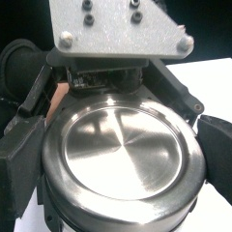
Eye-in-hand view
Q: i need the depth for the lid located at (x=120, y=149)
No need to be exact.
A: ~86 millimetres
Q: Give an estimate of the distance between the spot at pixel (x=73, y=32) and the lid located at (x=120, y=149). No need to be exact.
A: ~53 millimetres
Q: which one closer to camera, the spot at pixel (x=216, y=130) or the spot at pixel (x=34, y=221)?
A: the spot at pixel (x=216, y=130)
